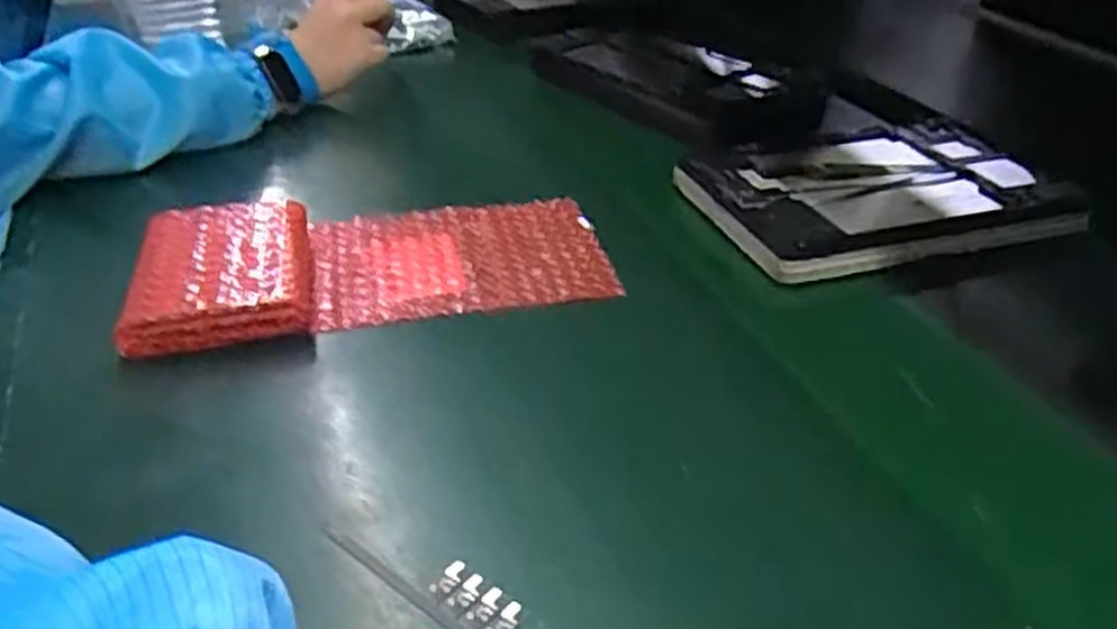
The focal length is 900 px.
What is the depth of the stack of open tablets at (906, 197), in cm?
66.1
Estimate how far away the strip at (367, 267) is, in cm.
53.8
